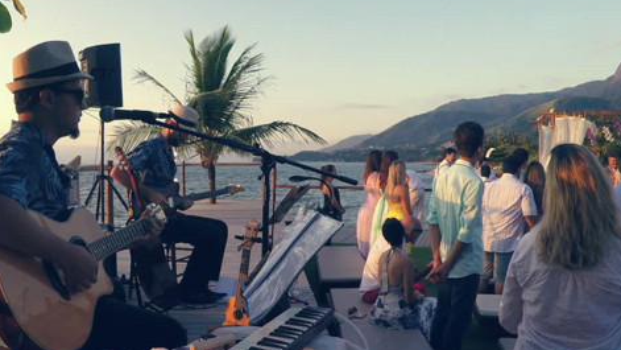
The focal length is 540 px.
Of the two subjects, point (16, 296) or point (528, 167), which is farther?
point (528, 167)

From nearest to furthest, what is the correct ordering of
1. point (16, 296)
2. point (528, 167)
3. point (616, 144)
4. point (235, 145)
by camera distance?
point (16, 296), point (235, 145), point (528, 167), point (616, 144)

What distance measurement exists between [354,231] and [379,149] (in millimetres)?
4540

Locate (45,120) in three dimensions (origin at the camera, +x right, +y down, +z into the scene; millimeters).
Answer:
(-1440, -295, 2740)

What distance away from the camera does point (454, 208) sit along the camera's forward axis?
4.48 m

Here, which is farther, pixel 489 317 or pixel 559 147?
pixel 489 317

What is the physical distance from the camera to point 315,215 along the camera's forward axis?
309 cm

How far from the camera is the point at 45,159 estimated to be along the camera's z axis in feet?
8.72

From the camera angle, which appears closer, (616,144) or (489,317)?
(489,317)

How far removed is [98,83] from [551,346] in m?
4.87

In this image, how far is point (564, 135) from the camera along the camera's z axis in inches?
716

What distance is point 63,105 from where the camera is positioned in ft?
9.01

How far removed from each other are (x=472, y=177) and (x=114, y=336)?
2959 millimetres

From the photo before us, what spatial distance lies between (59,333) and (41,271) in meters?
0.33

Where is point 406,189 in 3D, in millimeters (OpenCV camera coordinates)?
(1007, 159, 6131)

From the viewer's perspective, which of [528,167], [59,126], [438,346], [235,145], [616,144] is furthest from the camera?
[616,144]

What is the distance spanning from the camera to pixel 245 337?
232cm

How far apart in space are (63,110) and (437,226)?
3119 millimetres

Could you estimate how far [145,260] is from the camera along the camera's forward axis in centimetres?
583

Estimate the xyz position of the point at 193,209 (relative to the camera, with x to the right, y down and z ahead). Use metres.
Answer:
(-3.27, 0.95, 14.55)

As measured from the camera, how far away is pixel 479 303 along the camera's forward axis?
618cm

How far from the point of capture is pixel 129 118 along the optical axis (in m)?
3.08

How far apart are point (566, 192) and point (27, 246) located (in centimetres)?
244
